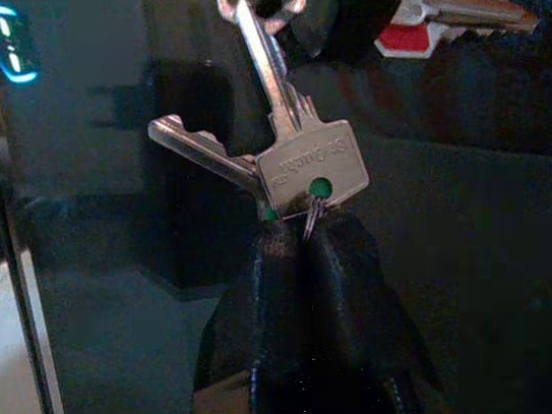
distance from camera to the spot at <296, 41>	0.10 m.
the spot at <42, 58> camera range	0.09 m.
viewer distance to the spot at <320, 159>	0.10 m.
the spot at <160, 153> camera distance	0.10 m.
